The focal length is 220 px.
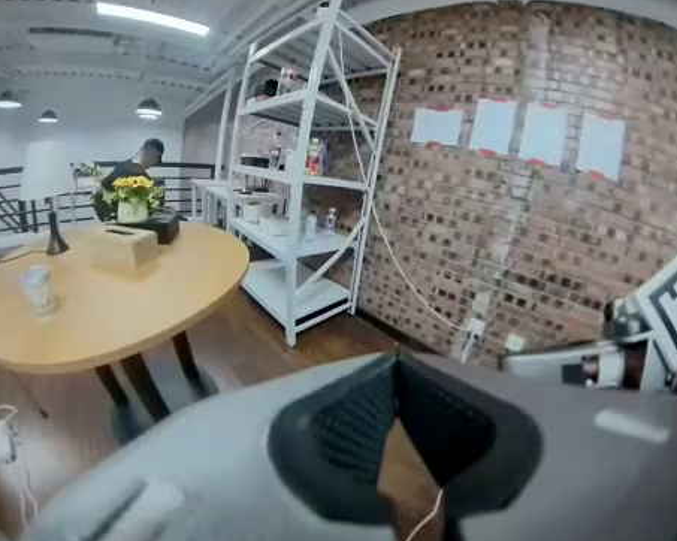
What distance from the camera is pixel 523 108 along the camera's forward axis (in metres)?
0.678

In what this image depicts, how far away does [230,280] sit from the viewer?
0.590 metres

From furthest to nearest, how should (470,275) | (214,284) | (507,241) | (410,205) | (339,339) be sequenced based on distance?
1. (339,339)
2. (410,205)
3. (470,275)
4. (507,241)
5. (214,284)

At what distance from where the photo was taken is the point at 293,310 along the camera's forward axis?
127.0 cm

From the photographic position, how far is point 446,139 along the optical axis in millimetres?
991

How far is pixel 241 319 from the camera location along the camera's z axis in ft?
4.945

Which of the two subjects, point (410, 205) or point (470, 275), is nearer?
point (470, 275)

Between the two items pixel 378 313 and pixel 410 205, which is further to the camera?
pixel 378 313

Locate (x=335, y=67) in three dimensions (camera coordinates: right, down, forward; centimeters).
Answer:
(-6.1, -97.1, 86.0)

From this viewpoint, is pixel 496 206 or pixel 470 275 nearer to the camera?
pixel 496 206

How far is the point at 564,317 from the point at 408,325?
89.8 centimetres

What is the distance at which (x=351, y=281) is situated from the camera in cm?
162.1

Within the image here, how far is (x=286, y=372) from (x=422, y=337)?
2.703ft

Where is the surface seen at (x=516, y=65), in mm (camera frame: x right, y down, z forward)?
(833, -1028, 626)

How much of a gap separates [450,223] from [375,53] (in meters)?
1.101

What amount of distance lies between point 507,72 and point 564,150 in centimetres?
50.6

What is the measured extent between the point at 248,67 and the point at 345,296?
1.821 meters

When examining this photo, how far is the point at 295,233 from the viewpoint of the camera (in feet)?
3.623

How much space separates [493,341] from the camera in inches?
40.27

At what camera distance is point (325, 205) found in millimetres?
1742

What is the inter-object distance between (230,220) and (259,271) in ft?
1.454

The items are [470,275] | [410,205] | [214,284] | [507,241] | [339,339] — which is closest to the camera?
[214,284]

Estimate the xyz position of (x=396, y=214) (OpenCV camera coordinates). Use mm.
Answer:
(349, -341, 1308)
